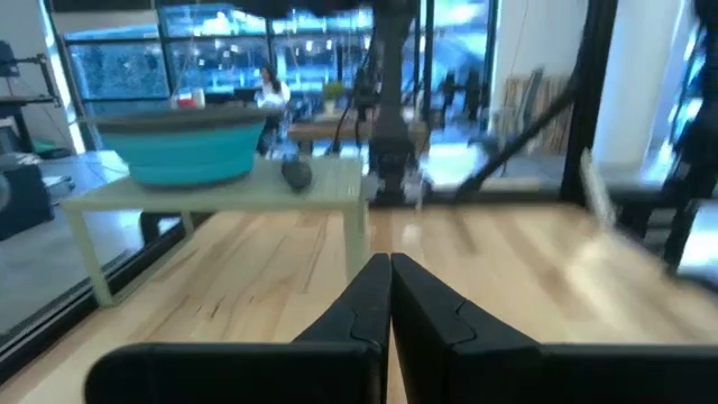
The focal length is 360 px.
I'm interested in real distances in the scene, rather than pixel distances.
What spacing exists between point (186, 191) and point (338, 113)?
214.3 cm

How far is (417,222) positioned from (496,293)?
0.241 meters

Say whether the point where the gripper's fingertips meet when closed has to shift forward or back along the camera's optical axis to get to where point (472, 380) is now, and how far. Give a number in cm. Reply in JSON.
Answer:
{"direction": "back", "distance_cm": 6.0}

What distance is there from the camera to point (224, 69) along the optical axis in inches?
158.89

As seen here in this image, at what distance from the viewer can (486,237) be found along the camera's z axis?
1.933 ft

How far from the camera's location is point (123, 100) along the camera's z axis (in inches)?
166.42

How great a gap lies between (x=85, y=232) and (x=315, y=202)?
0.266 m

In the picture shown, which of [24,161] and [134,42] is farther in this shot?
[134,42]

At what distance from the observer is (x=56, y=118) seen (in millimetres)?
3726

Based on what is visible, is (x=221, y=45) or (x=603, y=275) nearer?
(x=603, y=275)

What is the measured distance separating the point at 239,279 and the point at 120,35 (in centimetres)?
481.3

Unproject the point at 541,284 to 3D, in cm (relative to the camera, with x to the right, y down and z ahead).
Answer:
(22.6, 9.9, 45.4)

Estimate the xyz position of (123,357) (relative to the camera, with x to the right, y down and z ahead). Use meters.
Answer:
(-0.023, 0.014, 0.034)

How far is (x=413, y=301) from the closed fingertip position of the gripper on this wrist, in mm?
33

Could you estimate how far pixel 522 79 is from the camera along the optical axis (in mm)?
4095

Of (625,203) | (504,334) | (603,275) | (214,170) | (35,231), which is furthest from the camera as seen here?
(35,231)

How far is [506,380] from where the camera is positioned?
0.040 m

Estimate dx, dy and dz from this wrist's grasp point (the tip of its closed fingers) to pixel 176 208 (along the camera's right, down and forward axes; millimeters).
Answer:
(-205, -17, 272)

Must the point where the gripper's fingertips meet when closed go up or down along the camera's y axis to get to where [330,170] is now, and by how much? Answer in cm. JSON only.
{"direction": "up", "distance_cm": 6.7}

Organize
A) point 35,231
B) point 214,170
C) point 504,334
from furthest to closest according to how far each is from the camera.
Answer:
point 35,231 → point 214,170 → point 504,334

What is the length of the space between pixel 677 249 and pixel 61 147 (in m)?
4.932

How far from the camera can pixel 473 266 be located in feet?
1.647

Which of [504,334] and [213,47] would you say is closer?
[504,334]

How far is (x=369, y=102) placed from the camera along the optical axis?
1.913 m

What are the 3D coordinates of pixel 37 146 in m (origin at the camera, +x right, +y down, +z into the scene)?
(-3.231, -0.593, 3.588)

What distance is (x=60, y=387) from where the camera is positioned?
0.318 m

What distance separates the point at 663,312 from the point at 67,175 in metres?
4.461
